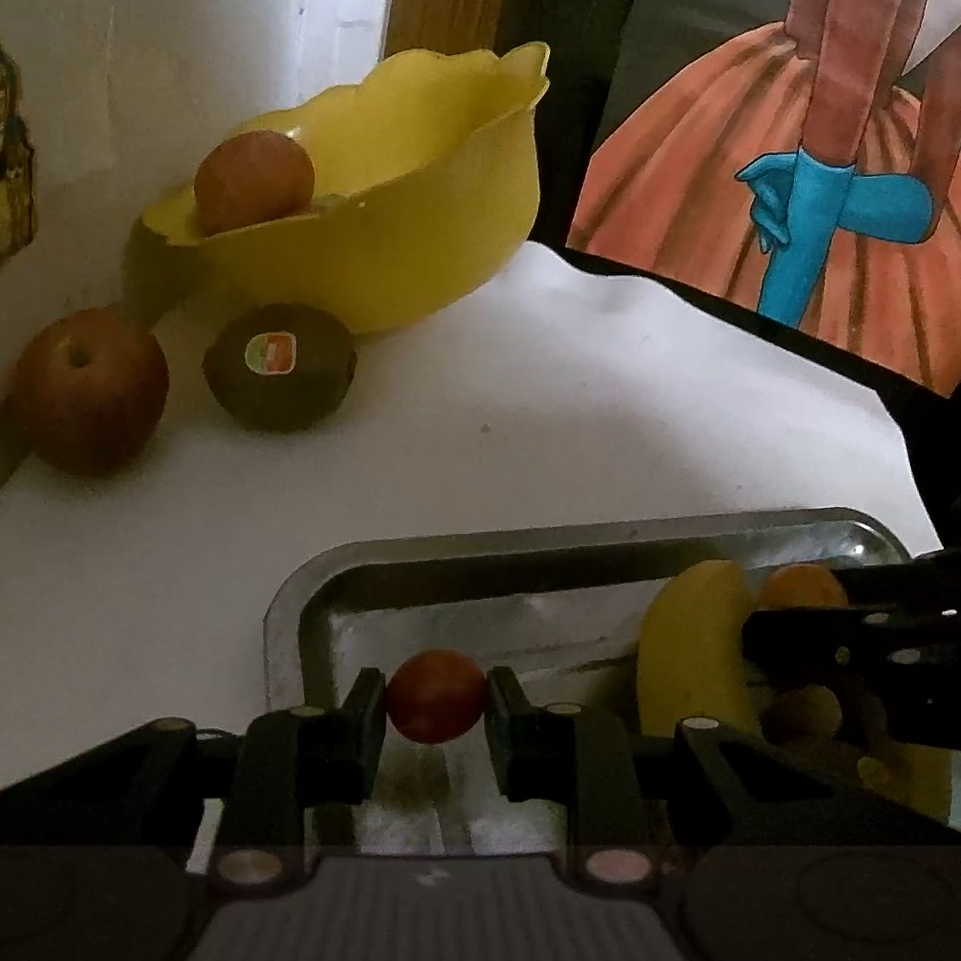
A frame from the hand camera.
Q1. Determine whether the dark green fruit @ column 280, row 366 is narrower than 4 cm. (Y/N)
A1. N

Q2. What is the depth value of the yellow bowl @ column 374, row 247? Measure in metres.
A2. 0.237 m

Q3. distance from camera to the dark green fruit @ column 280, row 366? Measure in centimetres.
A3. 24.1 cm

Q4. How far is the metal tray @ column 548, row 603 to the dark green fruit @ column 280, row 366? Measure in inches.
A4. 5.5 in

